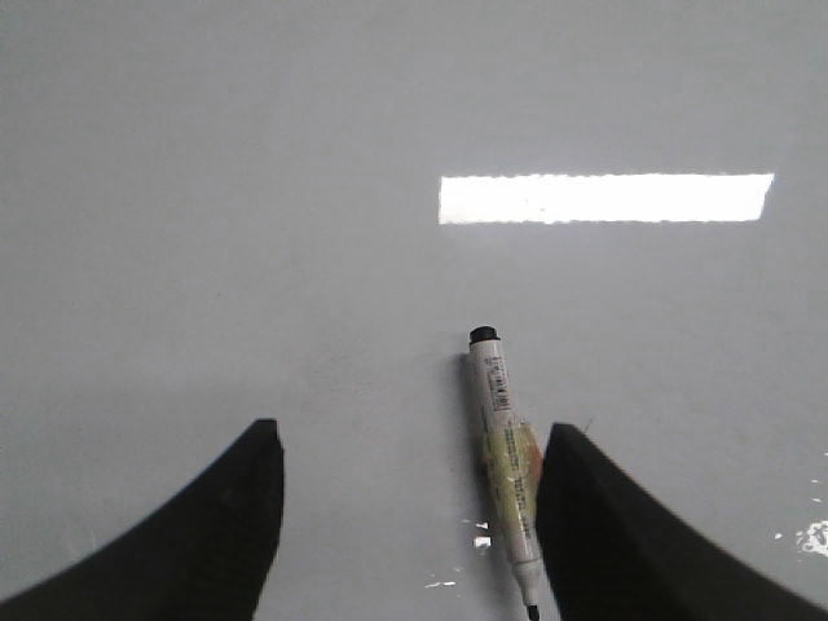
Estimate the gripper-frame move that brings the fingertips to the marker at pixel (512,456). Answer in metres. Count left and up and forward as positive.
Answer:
-0.047, -0.104, 0.148
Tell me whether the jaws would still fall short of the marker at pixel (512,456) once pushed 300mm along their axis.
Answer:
No.
